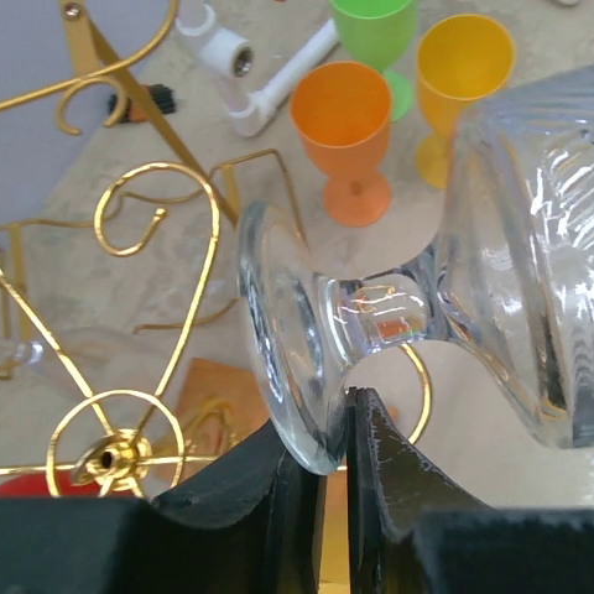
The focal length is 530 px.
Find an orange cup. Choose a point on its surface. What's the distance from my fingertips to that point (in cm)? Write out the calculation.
Where the fingertips would meet: at (337, 389), depth ≈ 14.8 cm
Orange cup: at (340, 95), depth ≈ 46.4 cm
Ahead = object depth - fingertip depth = 46.4 - 14.8 = 31.6 cm
Right of the fingertips ≈ -1.4 cm
Down from the fingertips ≈ -20.4 cm
Straight-line distance = √(ahead² + right² + down²) = √(31.6² + (-1.4)² + (-20.4)²) = 37.6 cm
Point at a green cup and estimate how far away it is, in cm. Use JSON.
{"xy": [378, 25], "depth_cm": 46.5}
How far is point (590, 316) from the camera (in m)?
0.089
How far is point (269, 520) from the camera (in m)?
0.070
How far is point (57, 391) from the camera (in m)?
0.550
